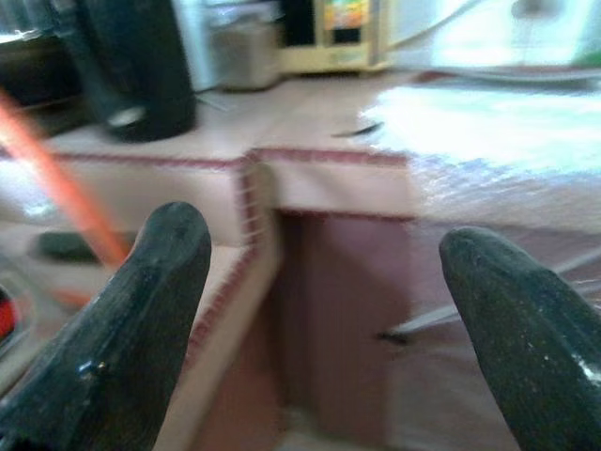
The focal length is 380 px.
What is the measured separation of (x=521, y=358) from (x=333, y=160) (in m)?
0.374

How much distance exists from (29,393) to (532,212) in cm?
41.1

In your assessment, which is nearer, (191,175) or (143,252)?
(143,252)

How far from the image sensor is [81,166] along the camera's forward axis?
0.490 meters

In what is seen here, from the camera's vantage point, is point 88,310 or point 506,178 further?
point 506,178

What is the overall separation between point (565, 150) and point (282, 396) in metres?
0.680

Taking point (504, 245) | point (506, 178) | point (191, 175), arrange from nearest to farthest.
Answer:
point (504, 245), point (506, 178), point (191, 175)

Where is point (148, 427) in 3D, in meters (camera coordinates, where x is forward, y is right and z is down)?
(0.067, -0.027, 0.036)

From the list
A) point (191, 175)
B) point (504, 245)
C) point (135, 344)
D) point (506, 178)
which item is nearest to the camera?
point (135, 344)

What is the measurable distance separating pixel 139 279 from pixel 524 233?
0.400 m

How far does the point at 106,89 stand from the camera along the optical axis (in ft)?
1.519

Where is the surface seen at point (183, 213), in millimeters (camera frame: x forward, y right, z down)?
(94, -29, -3)

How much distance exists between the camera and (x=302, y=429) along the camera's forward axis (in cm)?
85.0

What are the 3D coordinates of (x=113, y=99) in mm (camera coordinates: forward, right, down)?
(470, -236, -157)

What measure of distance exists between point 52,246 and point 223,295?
0.751ft

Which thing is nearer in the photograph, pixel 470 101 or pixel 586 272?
pixel 586 272

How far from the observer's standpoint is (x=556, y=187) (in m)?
0.350

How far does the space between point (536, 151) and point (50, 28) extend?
23.06 inches

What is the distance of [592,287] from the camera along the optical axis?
15.39 inches

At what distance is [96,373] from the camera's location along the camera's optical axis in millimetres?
54

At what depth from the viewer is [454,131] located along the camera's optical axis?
41.6 centimetres

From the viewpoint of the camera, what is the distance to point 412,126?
1.430ft

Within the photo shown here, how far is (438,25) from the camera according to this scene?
79.9 centimetres
